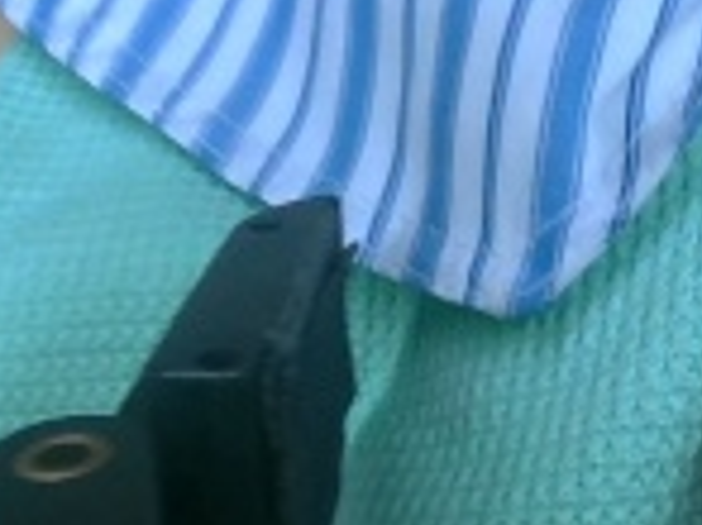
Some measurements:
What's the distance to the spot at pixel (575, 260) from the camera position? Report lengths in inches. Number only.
3.8

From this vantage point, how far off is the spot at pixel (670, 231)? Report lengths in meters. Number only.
0.098

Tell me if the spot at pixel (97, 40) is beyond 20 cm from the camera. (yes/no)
No.

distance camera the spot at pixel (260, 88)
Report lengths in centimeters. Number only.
14.9

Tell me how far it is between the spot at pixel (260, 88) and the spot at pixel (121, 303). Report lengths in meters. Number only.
0.039

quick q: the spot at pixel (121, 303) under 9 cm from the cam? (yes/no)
No.

